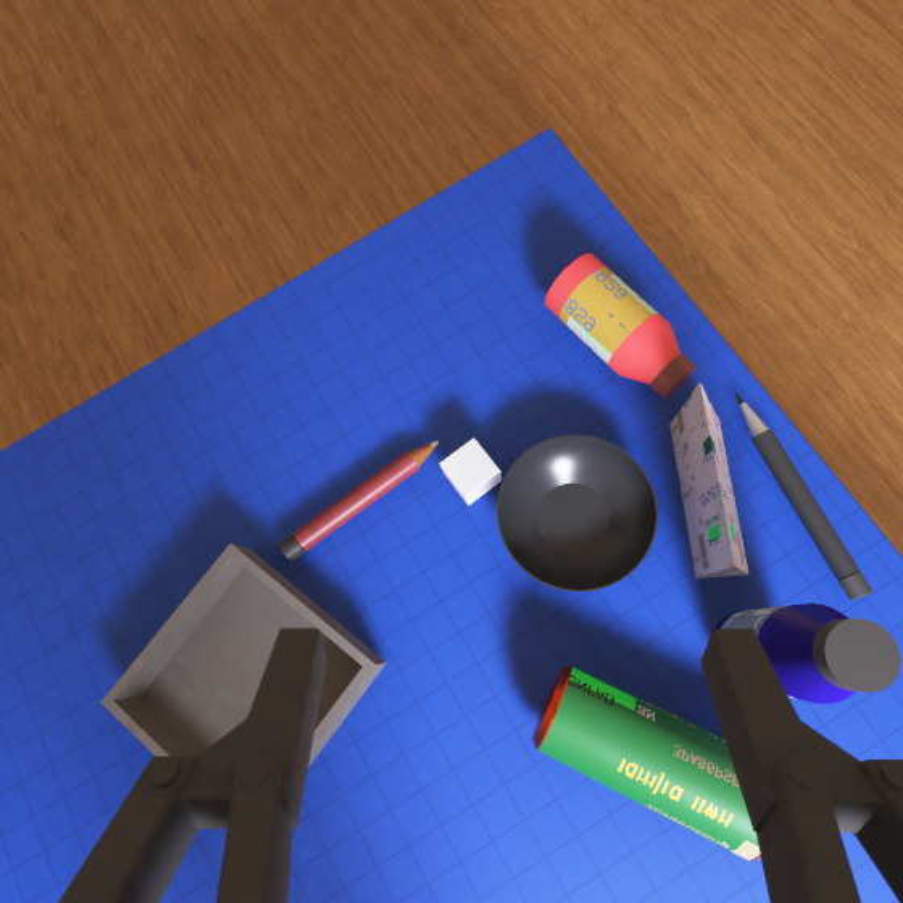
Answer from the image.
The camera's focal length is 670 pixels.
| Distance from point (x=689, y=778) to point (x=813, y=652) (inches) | 5 in |
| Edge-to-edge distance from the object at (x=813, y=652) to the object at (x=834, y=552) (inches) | 2 in |
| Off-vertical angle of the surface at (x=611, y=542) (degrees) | 60° |
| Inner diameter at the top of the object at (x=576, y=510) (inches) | 4 in |
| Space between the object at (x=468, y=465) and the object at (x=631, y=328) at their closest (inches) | 4 in |
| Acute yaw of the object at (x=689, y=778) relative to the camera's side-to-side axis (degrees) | 26° |
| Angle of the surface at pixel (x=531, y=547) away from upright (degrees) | 54° |
